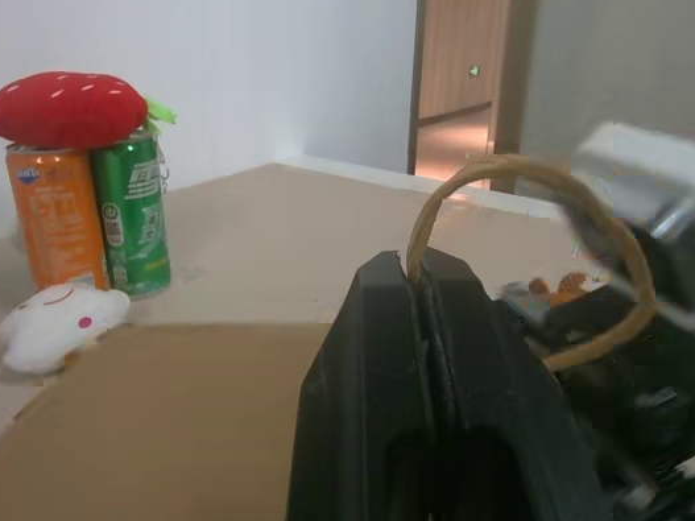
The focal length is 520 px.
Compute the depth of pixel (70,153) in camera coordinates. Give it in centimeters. Approx. 40.7 cm
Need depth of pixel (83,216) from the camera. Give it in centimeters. Approx. 42.5 cm
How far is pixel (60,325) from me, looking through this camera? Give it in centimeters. Approx. 37.4 cm
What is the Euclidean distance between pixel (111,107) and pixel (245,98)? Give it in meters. Approx. 0.474 m
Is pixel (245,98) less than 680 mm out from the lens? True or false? False
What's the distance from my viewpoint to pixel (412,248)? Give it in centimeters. Approx. 9.1 cm
